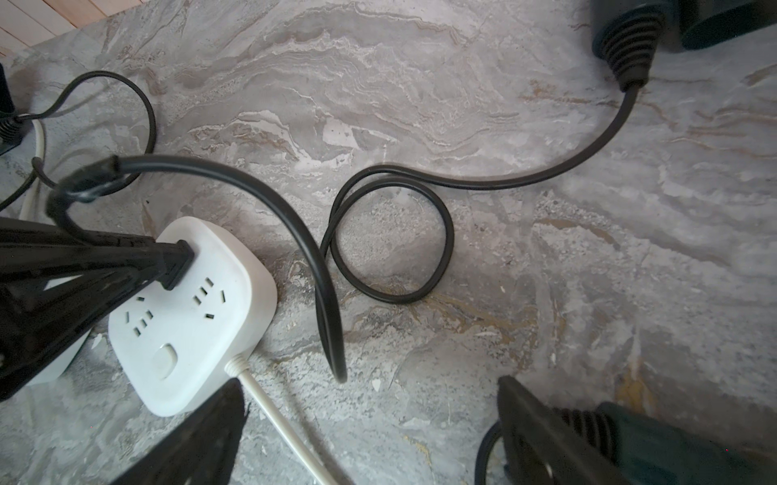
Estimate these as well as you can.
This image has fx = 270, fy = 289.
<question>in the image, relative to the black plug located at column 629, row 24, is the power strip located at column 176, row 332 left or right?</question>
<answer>left</answer>
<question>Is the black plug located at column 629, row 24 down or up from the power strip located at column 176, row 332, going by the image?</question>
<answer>up</answer>
